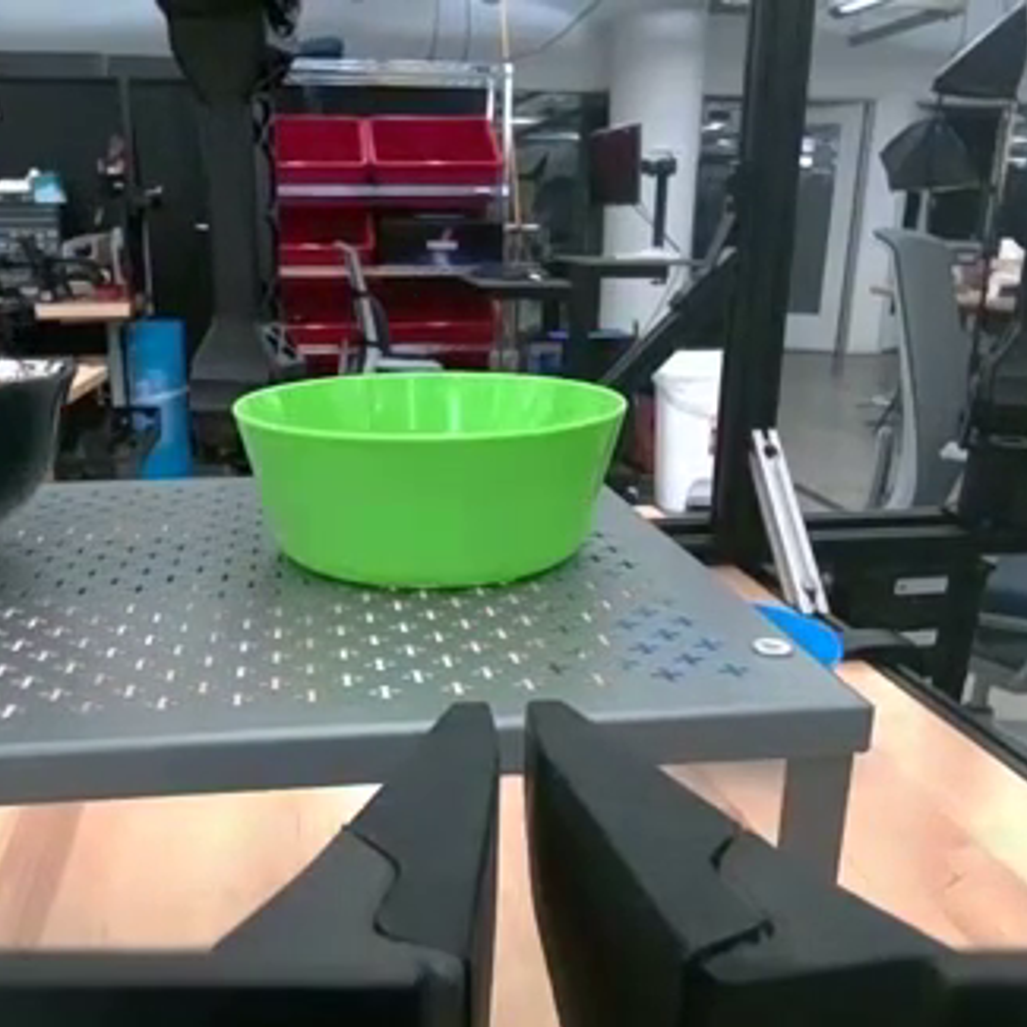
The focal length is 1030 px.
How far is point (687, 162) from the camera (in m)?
3.985
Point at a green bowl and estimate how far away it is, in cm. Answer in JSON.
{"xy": [431, 475], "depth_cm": 26.5}
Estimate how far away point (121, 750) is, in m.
0.201
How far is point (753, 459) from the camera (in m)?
0.775
